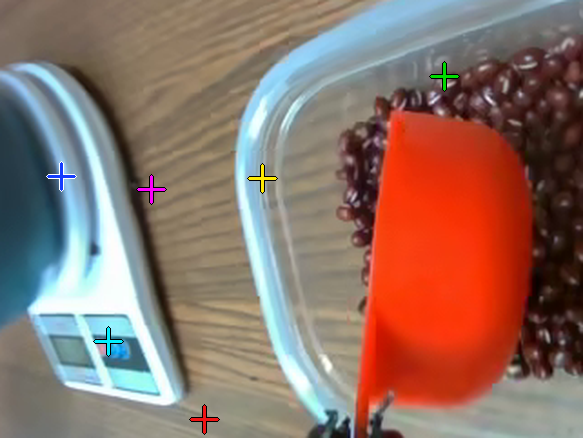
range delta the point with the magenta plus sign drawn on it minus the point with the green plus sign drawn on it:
7.5 inches
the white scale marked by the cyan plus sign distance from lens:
15.4 inches
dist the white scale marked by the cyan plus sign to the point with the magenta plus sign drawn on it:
4.2 inches
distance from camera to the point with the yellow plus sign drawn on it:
6.9 inches
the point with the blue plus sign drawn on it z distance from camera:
13.4 inches
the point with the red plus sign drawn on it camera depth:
14.4 inches
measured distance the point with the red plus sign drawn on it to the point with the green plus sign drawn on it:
10.9 inches
